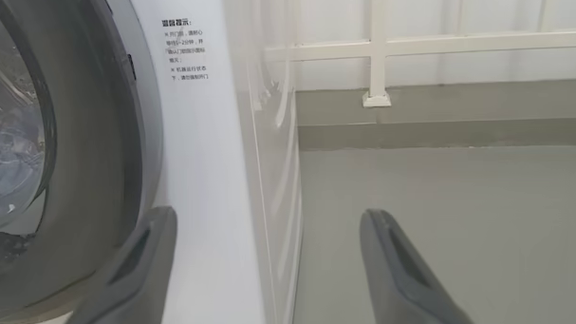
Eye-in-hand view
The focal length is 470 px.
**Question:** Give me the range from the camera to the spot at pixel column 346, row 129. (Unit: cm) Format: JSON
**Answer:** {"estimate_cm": 123.6}

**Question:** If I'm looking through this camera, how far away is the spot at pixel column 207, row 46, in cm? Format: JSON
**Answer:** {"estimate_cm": 34.6}

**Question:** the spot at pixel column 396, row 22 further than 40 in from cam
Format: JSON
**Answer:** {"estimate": true}

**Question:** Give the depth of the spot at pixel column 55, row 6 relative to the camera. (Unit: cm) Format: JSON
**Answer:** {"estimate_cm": 29.1}

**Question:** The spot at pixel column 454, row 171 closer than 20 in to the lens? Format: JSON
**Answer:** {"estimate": false}

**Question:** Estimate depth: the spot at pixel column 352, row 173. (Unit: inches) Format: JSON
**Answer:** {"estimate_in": 45.2}

